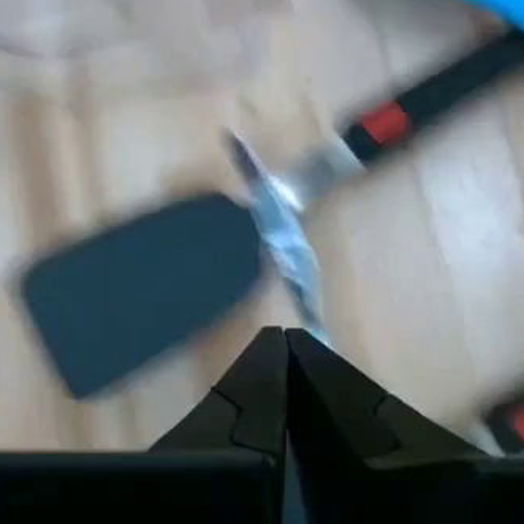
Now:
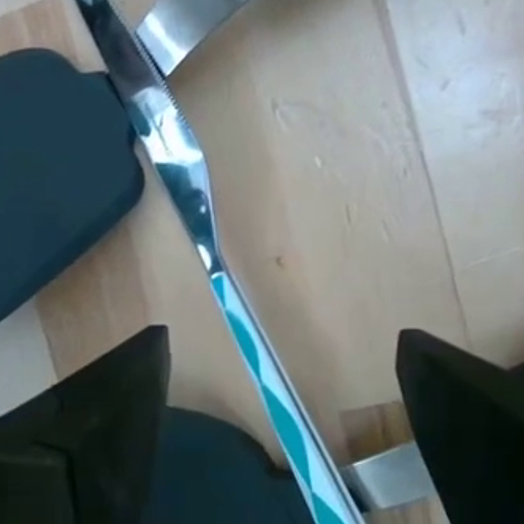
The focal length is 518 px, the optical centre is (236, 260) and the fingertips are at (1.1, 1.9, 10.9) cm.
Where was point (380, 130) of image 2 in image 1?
[416, 247]
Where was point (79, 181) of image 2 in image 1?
[228, 266]
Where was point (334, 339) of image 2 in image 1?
[387, 375]
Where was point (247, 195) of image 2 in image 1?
[332, 283]
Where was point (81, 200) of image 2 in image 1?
[228, 277]
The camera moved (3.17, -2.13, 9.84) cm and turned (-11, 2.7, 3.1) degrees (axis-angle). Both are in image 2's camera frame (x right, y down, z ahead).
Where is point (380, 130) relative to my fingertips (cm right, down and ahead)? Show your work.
Same point in image 1: (416, 247)
Lens distortion: small
With the camera's turn undone = (416, 247) rotated by (11, -2.7, -3.1) degrees = (389, 137)
Shift in x = 389 - 380 = 9 px, too small to triangulate
Depth by eye ≈ 15.3 cm
Right of the camera = (x - centre x) * depth / focal length = (380 - 236) * 15.3 / 518 = 4.3 cm
Down from the camera = (y - centre y) * depth / focal length = (130 - 260) * 15.3 / 518 = -3.8 cm
From the fingertips = (right, down, depth) - fingertips = (4.3, -3.8, 15.3) - (1.1, 1.9, 10.9) = (3.2, -5.7, 4.4) cm
Would the fingertips close on that exact spot? no
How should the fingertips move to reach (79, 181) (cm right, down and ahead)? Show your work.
Same point in image 1: (228, 266)
Lens distortion: small
With the camera's turn undone = (228, 266) rotated by (11, -2.7, -3.1) degrees = (201, 167)
Shift in x = 201 - 79 = 122 px
Pixels from centre = 201 - 236 = -35 px
Depth = (focal length * move right - pixels from centre * move ahead) / shift = (518 * 3.17 - (-35) * 9.84) / 122 = (1642.06 - (-344.4)) / 122 = 1986.46 / 122 = 16.3 cm
Right of the camera = (x - centre x) * depth / focal length = (79 - 236) * 16.3 / 518 = -4.9 cm
Down from the camera = (y - centre y) * depth / focal length = (181 - 260) * 16.3 / 518 = -2.5 cm
From the fingertips = (right, down, depth) - fingertips = (-4.9, -2.5, 16.3) - (1.1, 1.9, 10.9) = (-6.0, -4.4, 5.4) cm
Would the fingertips close on that exact spot? no
